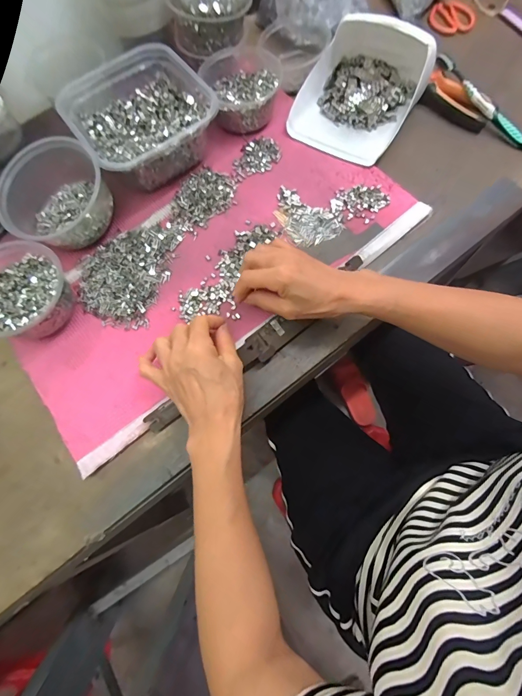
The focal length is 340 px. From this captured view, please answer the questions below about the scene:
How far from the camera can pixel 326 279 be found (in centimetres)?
34.0

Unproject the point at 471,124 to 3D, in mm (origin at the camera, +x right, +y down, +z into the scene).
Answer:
(304, -321, 488)

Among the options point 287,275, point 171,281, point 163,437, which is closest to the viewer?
point 287,275

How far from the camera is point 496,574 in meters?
0.232

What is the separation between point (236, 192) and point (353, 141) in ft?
0.610

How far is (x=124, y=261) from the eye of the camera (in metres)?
0.429

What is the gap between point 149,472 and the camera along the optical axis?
14.74 inches

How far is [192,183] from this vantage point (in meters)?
0.461

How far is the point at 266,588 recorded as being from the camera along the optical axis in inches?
11.64

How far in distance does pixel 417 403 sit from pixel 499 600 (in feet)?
1.207

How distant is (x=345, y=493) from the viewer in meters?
0.512

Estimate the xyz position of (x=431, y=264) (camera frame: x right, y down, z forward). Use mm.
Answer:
(214, -105, 426)

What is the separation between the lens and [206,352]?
320 mm

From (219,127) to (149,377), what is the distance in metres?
0.390

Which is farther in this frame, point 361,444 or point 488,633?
point 361,444

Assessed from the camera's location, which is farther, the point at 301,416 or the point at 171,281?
the point at 301,416

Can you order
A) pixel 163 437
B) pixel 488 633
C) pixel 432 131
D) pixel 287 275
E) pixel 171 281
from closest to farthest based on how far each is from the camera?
pixel 488 633 < pixel 287 275 < pixel 163 437 < pixel 171 281 < pixel 432 131

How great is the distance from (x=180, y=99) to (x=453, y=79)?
394 mm

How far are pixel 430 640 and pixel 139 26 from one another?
0.748 m

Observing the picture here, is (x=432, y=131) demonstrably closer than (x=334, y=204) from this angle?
No

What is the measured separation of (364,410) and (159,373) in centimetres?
81.9

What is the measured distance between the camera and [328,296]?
13.39 inches

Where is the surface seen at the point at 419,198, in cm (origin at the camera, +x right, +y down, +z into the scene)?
(21.3, -20.2, 45.6)
